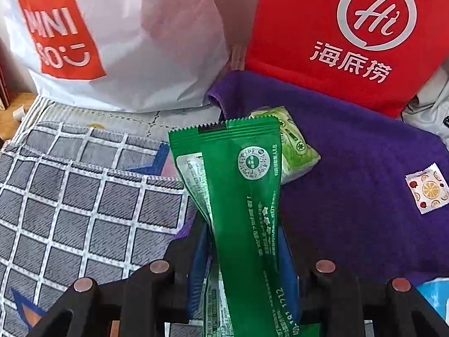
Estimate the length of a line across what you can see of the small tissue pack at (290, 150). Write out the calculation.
Real size ≈ 7.8 cm
Edges: (270, 107), (303, 175)
Size in pixels = sqrt((303 - 270)^2 + (175 - 107)^2) = 76 px
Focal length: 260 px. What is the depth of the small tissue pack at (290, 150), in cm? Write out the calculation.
Distance = focal length * real size / size in pixels = 260 * 7.8 / 76 = 26.7 cm
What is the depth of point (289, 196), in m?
0.25
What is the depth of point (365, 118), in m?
0.30
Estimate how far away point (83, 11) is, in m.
0.13
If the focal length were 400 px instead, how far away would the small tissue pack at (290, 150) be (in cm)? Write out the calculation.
Distance = focal length * real size / size in pixels = 400 * 7.8 / 76 = 41.1 cm
